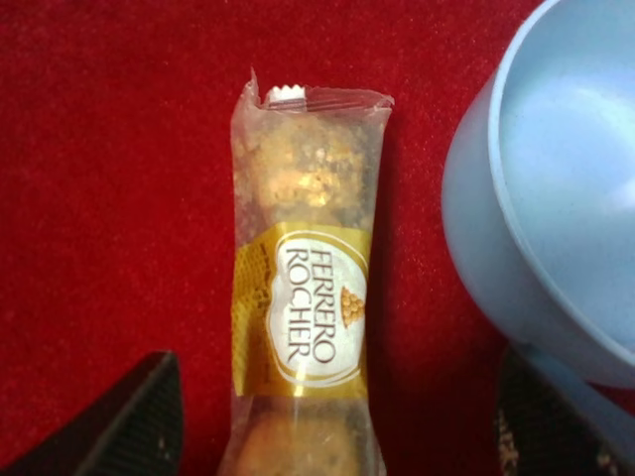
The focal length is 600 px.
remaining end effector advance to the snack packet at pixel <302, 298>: 1.0 inches
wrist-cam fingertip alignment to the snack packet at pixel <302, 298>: Left by 0.3 inches; up by 0.2 inches
